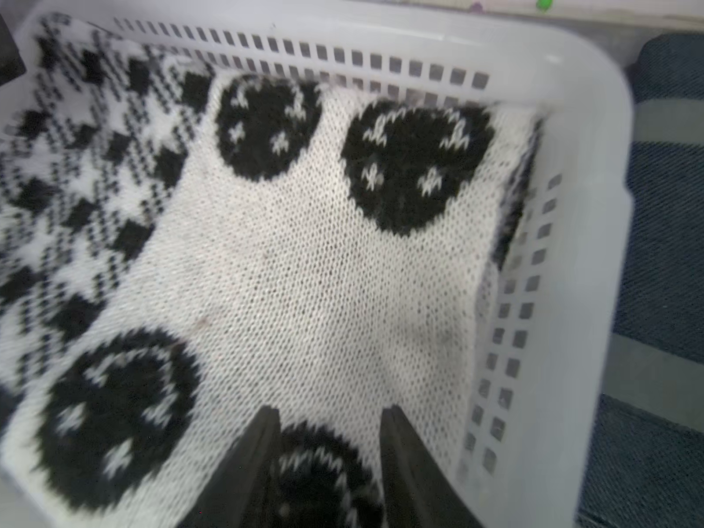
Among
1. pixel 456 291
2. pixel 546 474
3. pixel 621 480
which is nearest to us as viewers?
pixel 546 474

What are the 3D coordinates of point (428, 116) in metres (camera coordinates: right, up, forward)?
(0.033, 0.060, 0.132)

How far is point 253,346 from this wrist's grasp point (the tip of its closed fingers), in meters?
0.047

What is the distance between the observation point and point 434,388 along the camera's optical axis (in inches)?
4.57

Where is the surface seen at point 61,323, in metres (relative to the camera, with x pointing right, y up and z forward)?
(-0.137, -0.026, 0.127)

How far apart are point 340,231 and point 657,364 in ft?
0.577

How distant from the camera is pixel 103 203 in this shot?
148 mm

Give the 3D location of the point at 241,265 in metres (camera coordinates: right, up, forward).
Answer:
(-0.052, -0.001, 0.133)

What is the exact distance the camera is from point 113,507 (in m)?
0.097

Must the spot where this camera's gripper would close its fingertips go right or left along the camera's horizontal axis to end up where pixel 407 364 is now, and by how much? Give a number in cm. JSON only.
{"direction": "right", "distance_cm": 3.0}

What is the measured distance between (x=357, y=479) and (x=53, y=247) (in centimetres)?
18.2

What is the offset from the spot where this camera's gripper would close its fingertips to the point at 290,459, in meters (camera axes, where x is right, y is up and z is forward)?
(-0.014, -0.017, 0.011)

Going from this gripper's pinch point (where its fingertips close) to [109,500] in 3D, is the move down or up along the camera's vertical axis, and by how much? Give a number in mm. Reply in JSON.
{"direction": "down", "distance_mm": 29}

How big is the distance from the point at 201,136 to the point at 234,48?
0.056 meters

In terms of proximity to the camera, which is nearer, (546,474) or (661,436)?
(546,474)

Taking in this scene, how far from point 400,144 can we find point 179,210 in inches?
4.41

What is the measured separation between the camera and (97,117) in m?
0.157

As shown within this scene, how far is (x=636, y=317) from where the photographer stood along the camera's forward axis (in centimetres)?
17.3

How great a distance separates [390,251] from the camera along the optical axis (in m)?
0.128

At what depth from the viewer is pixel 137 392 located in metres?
0.115

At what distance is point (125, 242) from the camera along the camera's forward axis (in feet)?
0.466

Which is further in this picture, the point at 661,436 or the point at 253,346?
the point at 661,436

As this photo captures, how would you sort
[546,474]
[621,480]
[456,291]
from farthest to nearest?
[621,480] > [456,291] > [546,474]

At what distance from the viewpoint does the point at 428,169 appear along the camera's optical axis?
129 mm

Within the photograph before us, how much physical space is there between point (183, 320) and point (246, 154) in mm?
80

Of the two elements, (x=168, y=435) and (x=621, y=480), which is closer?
(x=168, y=435)

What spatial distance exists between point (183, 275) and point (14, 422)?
8.2 cm
